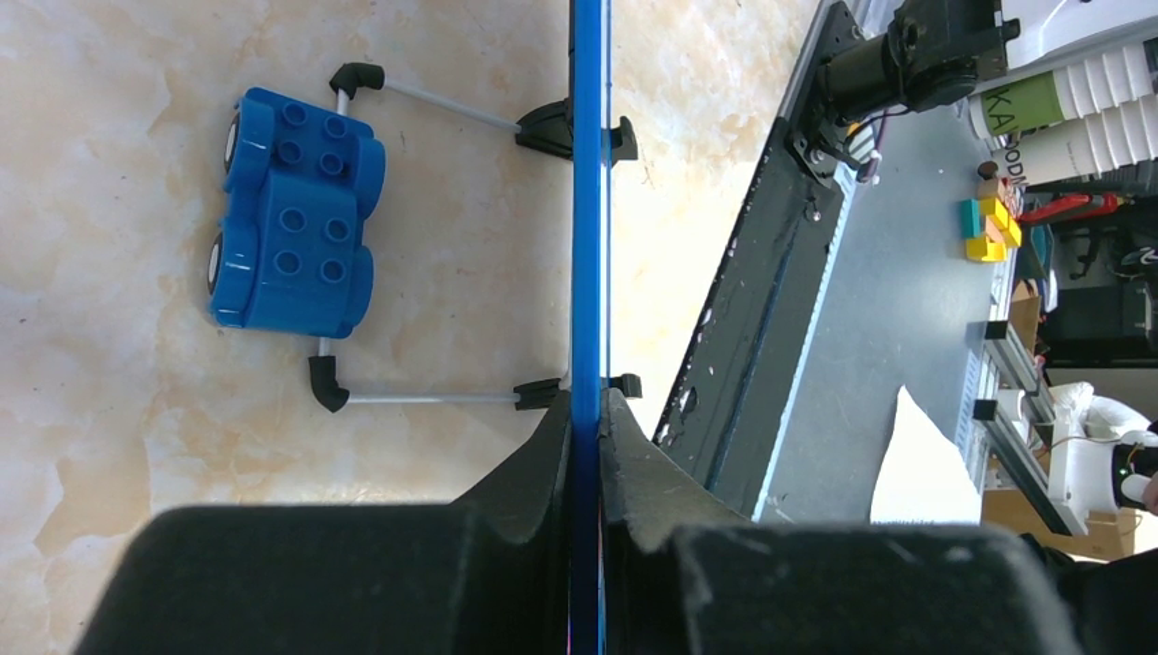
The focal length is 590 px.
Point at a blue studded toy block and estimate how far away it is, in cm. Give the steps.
Position in the image: (291, 262)
Edge pixels: (283, 330), (312, 105)
Apparent size = √((312 − 283)² + (330 − 105)²) = 227 px
True size ≈ 9.2 cm
Distance = focal length × true size / apparent size = 590 × 9.2 / 227 = 23.9 cm
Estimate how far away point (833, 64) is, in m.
0.53
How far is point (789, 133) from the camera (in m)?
0.51
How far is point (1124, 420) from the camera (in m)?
0.97
